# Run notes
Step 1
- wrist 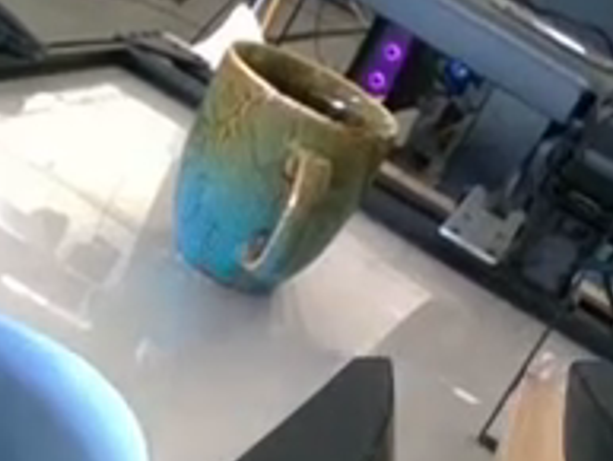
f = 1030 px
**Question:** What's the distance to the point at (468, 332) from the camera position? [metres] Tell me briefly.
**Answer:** Depth: 0.514 m.

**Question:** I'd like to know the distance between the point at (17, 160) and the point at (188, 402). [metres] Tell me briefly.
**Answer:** Roughly 0.154 m in a straight line.

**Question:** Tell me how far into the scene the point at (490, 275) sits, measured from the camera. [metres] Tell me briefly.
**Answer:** About 0.601 m from the camera.

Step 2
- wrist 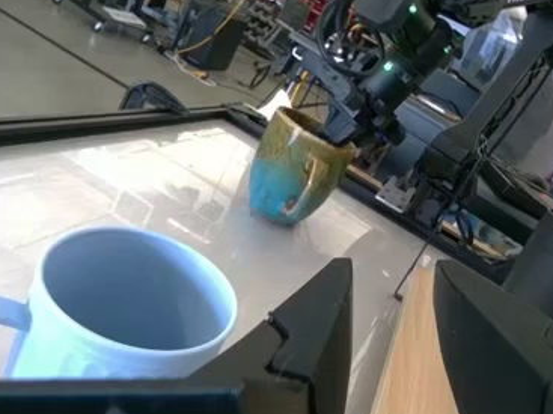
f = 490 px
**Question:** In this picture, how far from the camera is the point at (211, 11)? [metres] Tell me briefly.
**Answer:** Maybe 3.498 m.

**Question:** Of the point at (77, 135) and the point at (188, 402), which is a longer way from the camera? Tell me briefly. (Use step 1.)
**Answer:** I'd go with the point at (77, 135).

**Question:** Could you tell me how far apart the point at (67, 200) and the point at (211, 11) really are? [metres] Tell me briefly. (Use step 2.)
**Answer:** The distance is about 3.435 m.

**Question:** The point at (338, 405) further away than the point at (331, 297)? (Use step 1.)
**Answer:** No.

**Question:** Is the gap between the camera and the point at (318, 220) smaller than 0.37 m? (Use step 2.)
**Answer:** No.

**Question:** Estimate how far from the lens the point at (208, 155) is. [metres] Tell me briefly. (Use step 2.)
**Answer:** The depth is 0.516 m.

